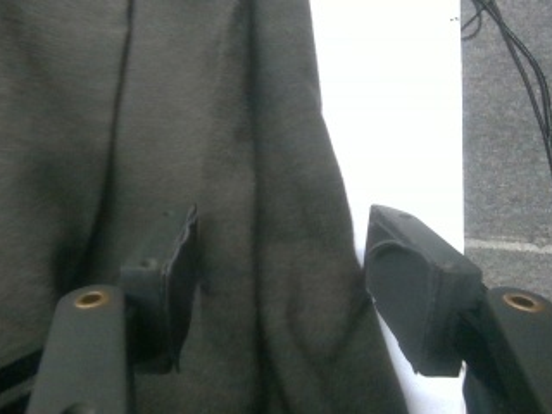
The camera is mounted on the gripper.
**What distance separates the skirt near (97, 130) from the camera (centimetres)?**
14.5

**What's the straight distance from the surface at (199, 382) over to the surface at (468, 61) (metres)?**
0.940

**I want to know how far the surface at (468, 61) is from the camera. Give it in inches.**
33.5

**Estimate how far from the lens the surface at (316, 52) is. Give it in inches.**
5.7

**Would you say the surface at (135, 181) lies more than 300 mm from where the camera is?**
no

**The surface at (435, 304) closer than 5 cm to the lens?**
no

